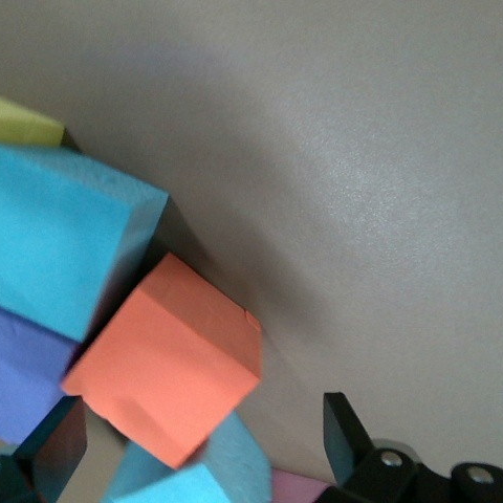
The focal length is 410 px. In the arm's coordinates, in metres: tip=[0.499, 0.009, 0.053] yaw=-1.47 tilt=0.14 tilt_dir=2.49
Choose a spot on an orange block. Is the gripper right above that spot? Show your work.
Orange block: at (172, 364)
Spot straight below the gripper: (205, 397)
Offset right in the picture ≈ -0.013 m
Offset up in the picture ≈ 0.014 m
Picture right, in the arm's axes = (cos(yaw), sin(yaw)) = (cos(-1.47), sin(-1.47)) = (0.101, -0.995)
Picture up, in the arm's axes = (-sin(yaw), cos(yaw)) = (0.995, 0.101)
Move = offset right × picture right + offset up × picture up = -0.013 × (0.101, -0.995) + 0.014 × (0.995, 0.101) = (0.013, 0.014) m
New position = tip + move = (0.499, 0.009) + (0.013, 0.014) = (0.512, 0.023) m
Length of the move = √(0.013² + 0.014²) = 0.019 m
Lined up (within 0.02 m)? 0.019 < 0.02, so yes
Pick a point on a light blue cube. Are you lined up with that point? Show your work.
Light blue cube: at (60, 224)
Spot straight below the gripper: (205, 397)
Offset right in the picture ≈ -0.054 m
Offset up in the picture ≈ 0.071 m
Picture right, in the arm's axes = (cos(yaw), sin(yaw)) = (cos(-1.47), sin(-1.47)) = (0.101, -0.995)
Picture up, in the arm's axes = (-sin(yaw), cos(yaw)) = (0.995, 0.101)
Move = offset right × picture right + offset up × picture up = -0.054 × (0.101, -0.995) + 0.071 × (0.995, 0.101) = (0.065, 0.061) m
New position = tip + move = (0.499, 0.009) + (0.065, 0.061) = (0.564, 0.070) m
Length of the move = √(0.065² + 0.061²) = 0.089 m
Lined up (within 0.02 m)? 0.089 ≥ 0.02, so no
